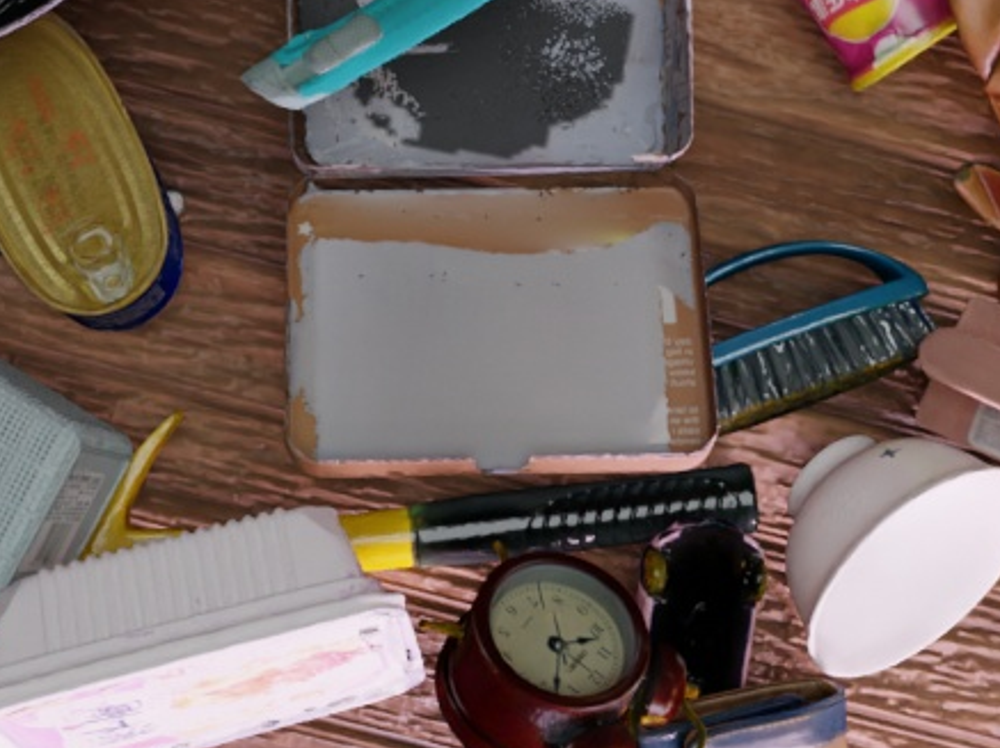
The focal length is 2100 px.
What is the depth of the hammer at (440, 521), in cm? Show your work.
Edges: (119, 482), (756, 525)
True size parallel to the image plane ≈ 28.0 cm
Size in the image = √((756 - 119)² + (525 - 482)²) = 638 px
Distance from the camera = focal length · true size / size in the image = 2100 · 28.0 / 638 = 92.2 cm
